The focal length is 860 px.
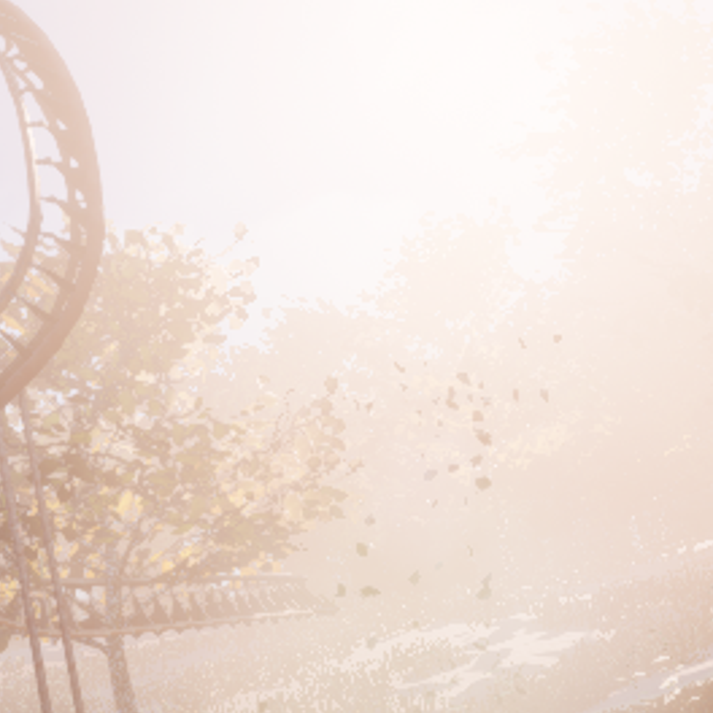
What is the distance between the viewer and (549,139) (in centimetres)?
6528

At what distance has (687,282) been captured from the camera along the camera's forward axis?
52.2 meters

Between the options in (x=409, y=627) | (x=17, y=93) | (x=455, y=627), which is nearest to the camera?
(x=17, y=93)

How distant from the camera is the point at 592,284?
61344 mm

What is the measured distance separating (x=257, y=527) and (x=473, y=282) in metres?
33.6

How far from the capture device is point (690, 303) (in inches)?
2019

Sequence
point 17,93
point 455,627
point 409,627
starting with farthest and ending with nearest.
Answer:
point 409,627, point 455,627, point 17,93

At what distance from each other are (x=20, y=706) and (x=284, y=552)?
32.2 meters

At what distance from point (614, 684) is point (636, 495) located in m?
31.5

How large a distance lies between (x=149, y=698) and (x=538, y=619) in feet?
78.5

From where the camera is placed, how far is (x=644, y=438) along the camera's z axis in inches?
2419

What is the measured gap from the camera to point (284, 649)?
59223mm

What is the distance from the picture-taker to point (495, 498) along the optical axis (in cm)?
5969

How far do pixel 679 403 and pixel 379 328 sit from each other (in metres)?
23.0

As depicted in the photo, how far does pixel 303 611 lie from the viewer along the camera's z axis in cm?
3660

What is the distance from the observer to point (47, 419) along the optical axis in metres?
29.4

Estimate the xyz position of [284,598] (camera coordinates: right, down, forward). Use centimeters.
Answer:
(-300, 1082, 3819)

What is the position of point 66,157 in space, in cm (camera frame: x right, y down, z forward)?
(-674, -462, 2138)

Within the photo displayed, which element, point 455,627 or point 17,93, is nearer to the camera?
point 17,93

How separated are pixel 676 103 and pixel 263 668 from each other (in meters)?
47.7

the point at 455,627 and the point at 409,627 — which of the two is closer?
the point at 455,627

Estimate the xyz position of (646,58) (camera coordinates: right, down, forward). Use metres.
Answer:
(21.22, -21.37, 61.96)
